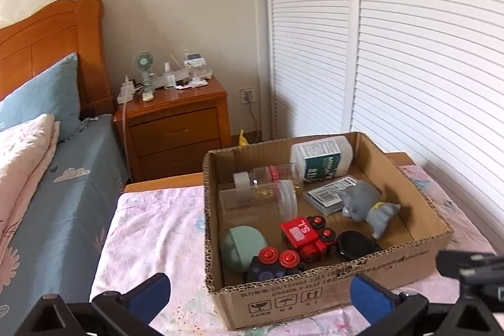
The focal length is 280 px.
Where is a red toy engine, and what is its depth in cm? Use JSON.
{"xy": [308, 236], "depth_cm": 29.5}
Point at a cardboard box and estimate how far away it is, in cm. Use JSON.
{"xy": [293, 297], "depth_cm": 23.7}
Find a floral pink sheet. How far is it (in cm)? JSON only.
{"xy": [156, 229], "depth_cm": 37.9}
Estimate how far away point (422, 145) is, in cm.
55.8
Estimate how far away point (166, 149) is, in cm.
111.3
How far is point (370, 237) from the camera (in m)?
0.320
